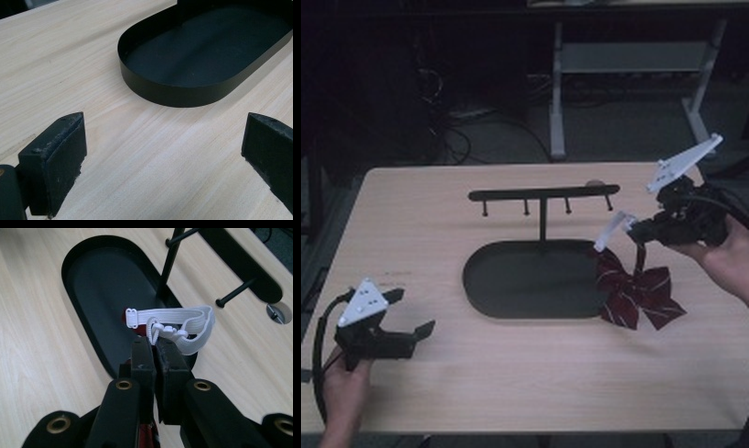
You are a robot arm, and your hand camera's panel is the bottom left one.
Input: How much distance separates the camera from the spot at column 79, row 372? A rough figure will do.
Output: 30 cm.
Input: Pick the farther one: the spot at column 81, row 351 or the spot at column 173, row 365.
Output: The spot at column 81, row 351.
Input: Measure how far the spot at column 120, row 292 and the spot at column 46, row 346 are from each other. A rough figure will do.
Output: 15 cm.
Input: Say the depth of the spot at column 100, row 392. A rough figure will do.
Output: 30 cm.
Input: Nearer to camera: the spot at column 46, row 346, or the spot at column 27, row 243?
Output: The spot at column 46, row 346.
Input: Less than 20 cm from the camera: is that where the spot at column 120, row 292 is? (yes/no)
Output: No.
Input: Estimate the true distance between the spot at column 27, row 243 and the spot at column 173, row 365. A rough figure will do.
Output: 43 cm.
